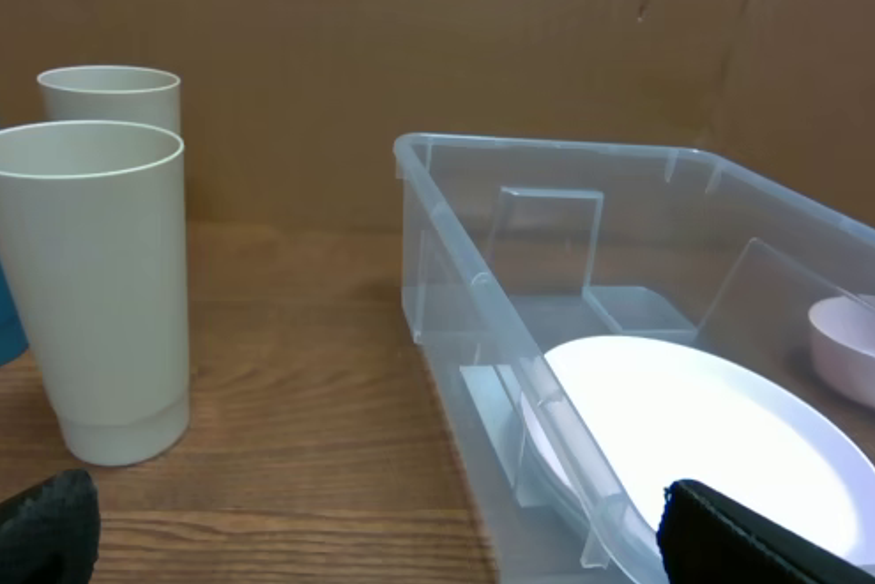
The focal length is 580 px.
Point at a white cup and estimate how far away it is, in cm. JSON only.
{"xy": [76, 179], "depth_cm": 22.3}
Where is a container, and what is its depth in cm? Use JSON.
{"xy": [577, 241], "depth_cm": 49.5}
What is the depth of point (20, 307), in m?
0.263
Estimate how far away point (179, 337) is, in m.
0.300
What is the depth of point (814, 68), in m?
0.561
